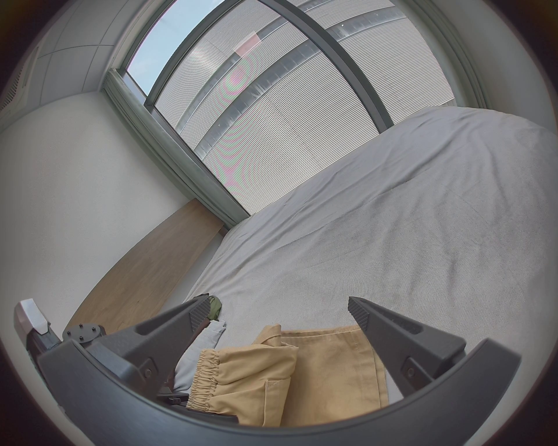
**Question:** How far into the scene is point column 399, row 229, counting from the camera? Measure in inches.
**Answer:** That's 10.6 in.

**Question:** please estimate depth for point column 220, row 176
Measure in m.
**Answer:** 1.324 m.

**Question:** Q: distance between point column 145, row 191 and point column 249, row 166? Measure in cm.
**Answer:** Somewhere around 93.0 cm.

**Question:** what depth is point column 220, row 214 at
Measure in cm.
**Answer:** 137.3 cm.

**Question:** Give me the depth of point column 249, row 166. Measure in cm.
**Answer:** 122.9 cm or so.

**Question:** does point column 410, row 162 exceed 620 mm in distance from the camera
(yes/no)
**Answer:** No

